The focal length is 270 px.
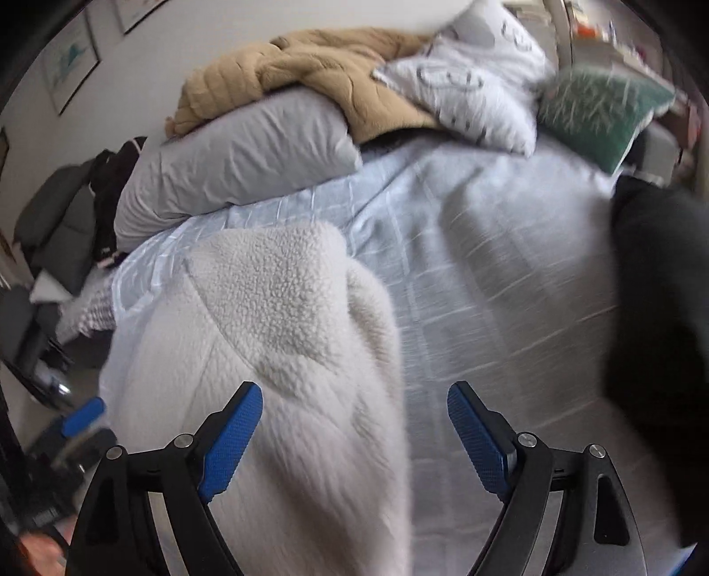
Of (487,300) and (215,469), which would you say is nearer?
(215,469)

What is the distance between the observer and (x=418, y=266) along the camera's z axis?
323 millimetres

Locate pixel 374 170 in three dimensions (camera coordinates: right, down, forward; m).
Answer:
(0.036, -0.265, 0.481)

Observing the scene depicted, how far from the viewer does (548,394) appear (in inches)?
6.85

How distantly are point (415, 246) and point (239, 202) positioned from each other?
40.6 centimetres

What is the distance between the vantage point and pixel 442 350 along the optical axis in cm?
24.8

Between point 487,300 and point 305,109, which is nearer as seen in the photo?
point 487,300

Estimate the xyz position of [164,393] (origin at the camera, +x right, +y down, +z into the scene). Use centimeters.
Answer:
(-16.3, 7.3, 18.3)

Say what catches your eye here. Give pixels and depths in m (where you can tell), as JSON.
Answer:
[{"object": "duvet", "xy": [488, 265], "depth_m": 0.277}, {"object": "garment", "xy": [274, 337]}]

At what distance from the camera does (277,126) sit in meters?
0.430

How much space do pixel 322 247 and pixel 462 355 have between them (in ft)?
0.537

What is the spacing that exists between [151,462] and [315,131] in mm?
526

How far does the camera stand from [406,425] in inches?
8.71

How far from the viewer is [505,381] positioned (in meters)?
0.201

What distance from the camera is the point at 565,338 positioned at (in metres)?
0.190

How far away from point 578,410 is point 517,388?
6.0 centimetres

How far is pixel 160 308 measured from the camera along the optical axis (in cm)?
26.1

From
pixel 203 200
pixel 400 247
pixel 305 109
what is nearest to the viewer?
pixel 400 247
